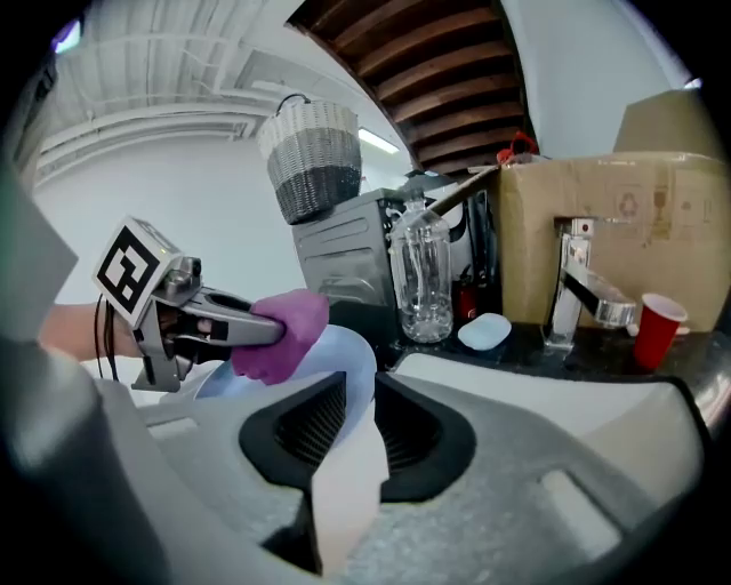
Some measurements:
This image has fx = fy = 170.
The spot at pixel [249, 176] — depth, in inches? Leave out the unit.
62.6
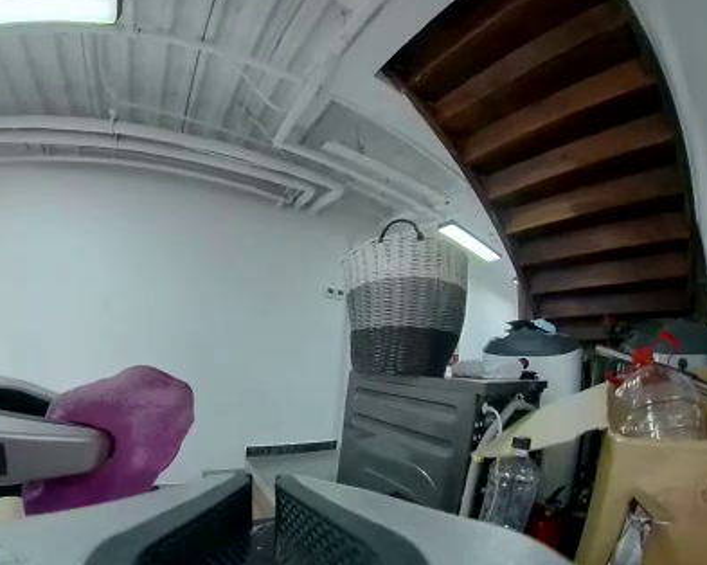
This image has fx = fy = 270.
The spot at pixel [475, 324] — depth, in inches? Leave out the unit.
151.5
